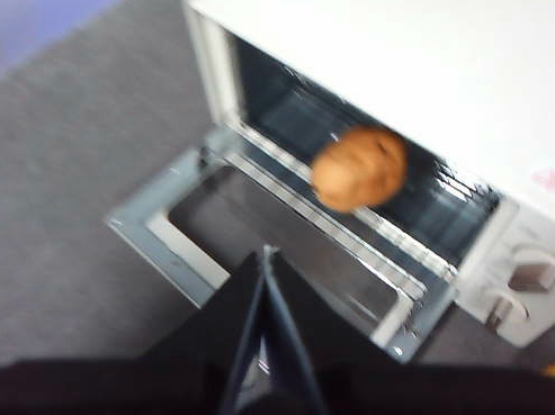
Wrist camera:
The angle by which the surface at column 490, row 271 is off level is 90 deg.
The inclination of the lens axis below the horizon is 62 deg.
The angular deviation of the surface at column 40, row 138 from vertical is 90 deg.
